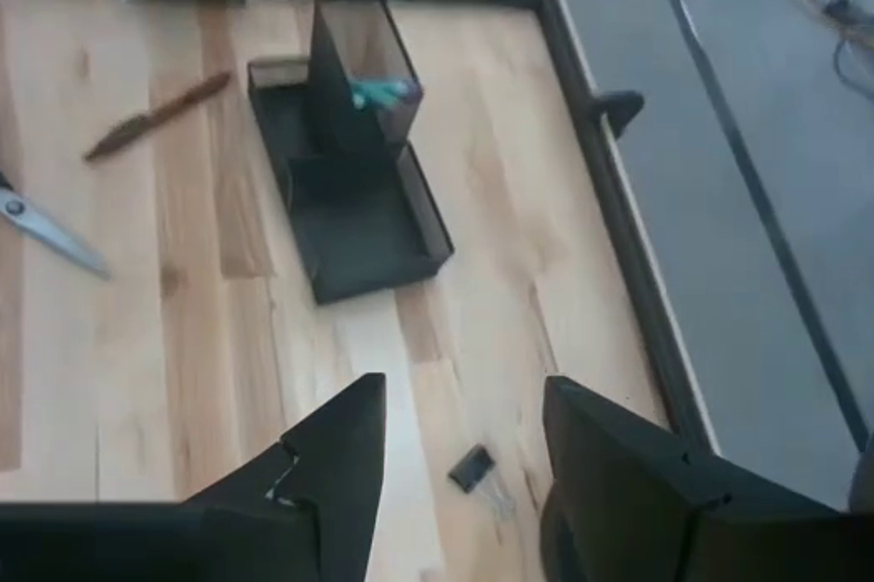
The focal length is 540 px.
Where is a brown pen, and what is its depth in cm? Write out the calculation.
Position in the image: (157, 115)
Edge pixels: (83, 158), (231, 72)
Apparent size = sqrt((231 - 83)**2 + (158 - 72)**2) = 171 px
Physical size ~ 14.1 cm
Depth = focal length * physical size / apparent size = 540 * 14.1 / 171 = 44.5 cm
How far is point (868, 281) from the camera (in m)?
1.888
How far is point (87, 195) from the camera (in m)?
0.401
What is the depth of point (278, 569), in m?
0.048
